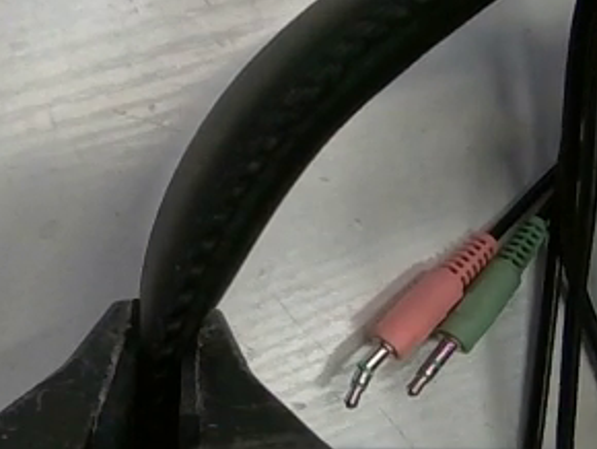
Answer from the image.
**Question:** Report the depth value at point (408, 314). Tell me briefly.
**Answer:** 17.2 cm or so.

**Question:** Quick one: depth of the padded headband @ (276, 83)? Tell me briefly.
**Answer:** Close to 11.1 cm.

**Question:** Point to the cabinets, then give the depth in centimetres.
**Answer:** I can't tell, because I don't see any cabinets.

